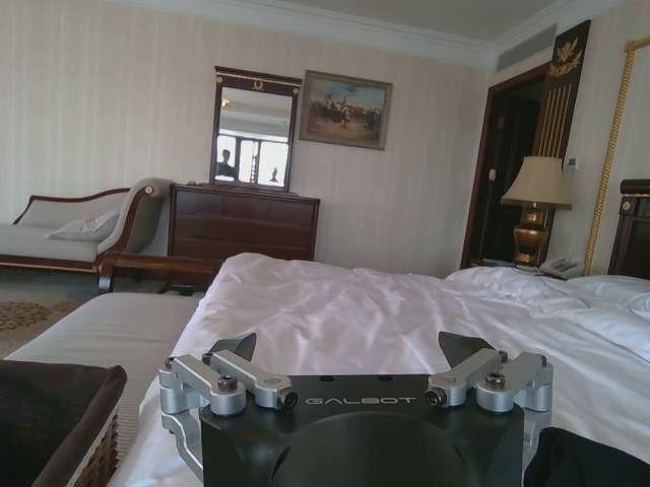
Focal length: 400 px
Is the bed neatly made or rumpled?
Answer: Rumpled
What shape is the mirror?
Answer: Rectangular
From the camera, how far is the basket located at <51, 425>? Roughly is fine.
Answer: 2 feet
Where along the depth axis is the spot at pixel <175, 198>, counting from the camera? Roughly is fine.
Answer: 10 feet
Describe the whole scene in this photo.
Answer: This is a bedroom with pale striped walls and dark wooden furniture, seen from behind a black and silver gripper. A large bed with rumpled white bedding fills much of the view, with a lamp and a telephone beside it. Against the far wall are a chaise longue, a dresser, a mirror and a framed painting.
